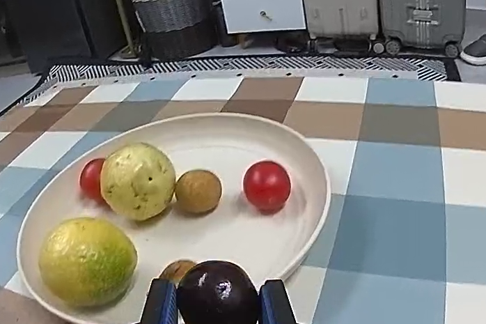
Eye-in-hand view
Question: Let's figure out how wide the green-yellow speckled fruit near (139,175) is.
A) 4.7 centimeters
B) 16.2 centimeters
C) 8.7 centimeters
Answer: A) 4.7 centimeters

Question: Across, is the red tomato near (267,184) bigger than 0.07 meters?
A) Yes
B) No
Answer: B) No

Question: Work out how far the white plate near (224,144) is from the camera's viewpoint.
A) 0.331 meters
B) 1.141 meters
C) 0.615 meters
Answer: A) 0.331 meters

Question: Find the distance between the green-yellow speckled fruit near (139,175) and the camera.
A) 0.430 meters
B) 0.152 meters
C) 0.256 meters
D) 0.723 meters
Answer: C) 0.256 meters

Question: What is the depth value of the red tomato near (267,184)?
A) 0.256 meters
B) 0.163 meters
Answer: A) 0.256 meters

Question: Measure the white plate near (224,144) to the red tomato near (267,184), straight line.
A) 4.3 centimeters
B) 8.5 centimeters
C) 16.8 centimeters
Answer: B) 8.5 centimeters

